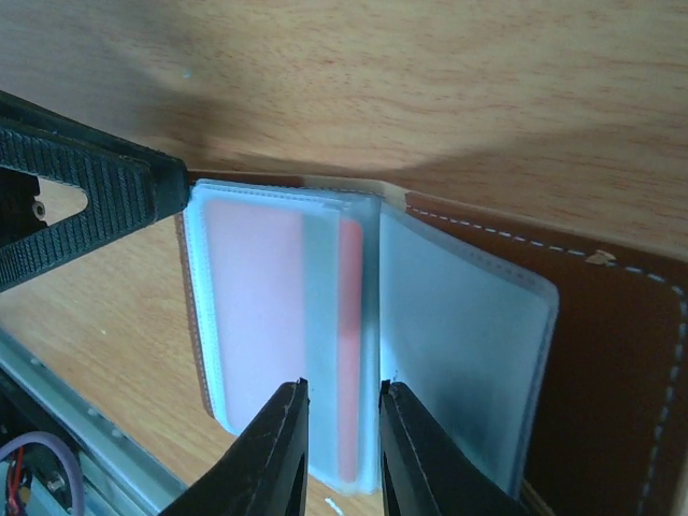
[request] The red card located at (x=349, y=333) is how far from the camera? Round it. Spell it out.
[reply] Eleven centimetres.
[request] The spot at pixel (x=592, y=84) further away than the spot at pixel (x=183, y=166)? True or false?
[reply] False.
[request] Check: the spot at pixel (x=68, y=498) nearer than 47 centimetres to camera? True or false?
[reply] True.
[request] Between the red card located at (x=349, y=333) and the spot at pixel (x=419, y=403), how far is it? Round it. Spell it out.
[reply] Four centimetres.
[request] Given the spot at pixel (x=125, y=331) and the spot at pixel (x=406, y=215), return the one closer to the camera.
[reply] The spot at pixel (x=406, y=215).
